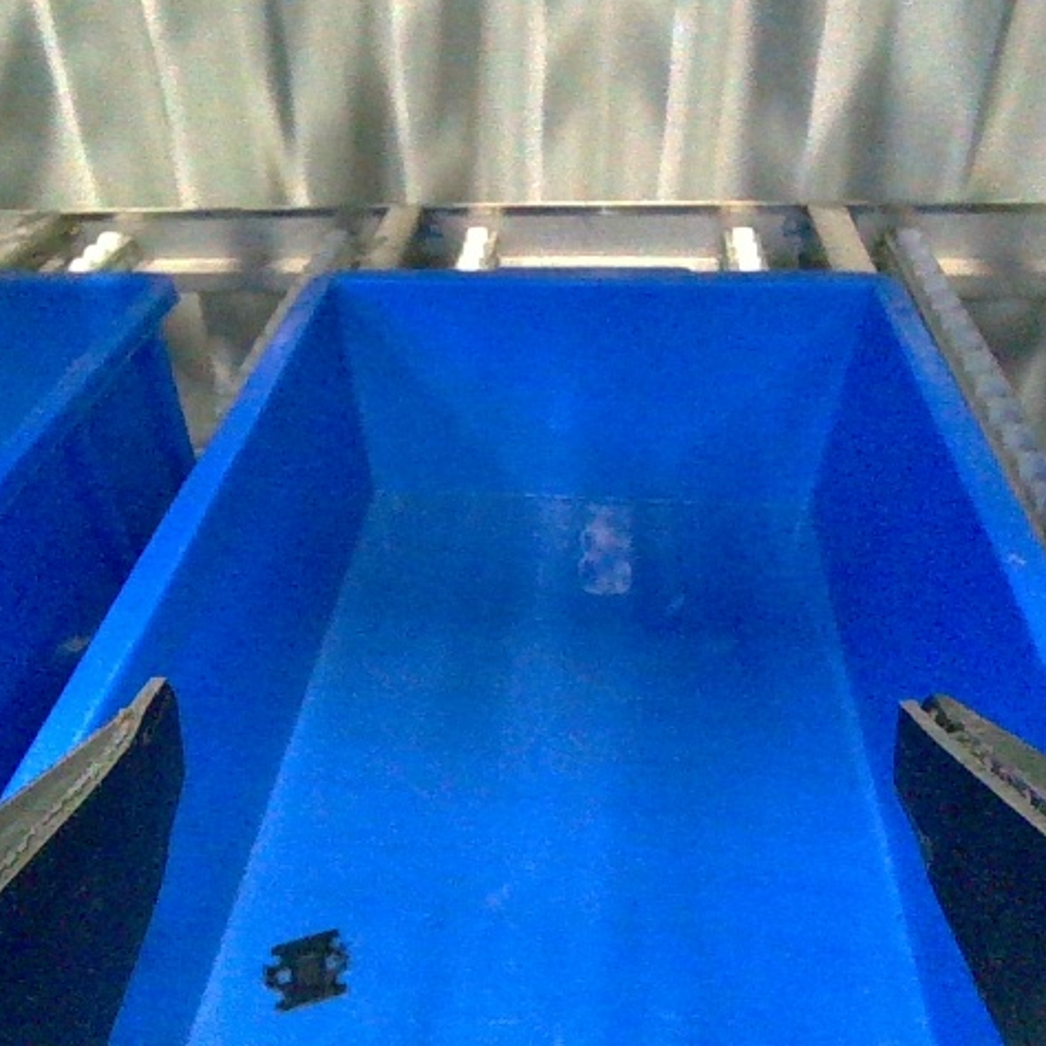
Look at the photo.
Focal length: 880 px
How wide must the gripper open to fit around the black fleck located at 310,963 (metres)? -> Somewhere near 0.039 m.
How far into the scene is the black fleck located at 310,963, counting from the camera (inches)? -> It's roughly 15.5 in from the lens.
